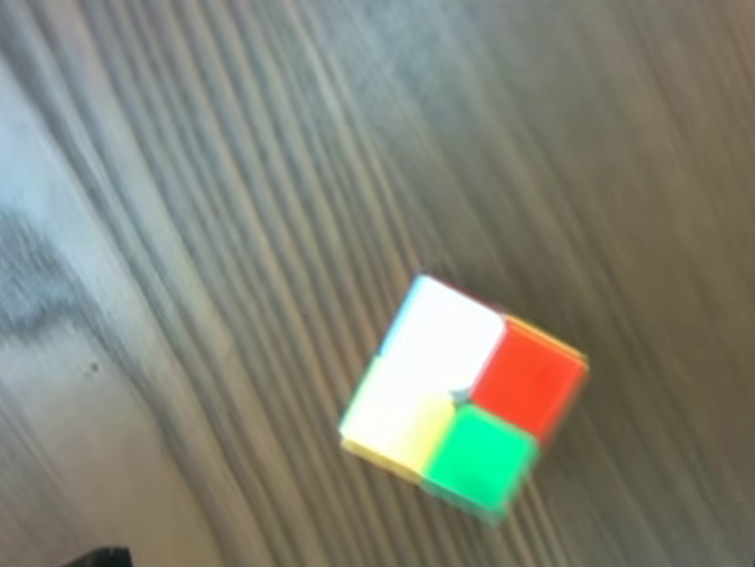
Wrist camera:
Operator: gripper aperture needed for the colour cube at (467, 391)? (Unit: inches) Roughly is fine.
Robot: Around 2 inches, I'd say.
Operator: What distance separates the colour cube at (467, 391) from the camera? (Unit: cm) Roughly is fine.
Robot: I'd say 17 centimeters.
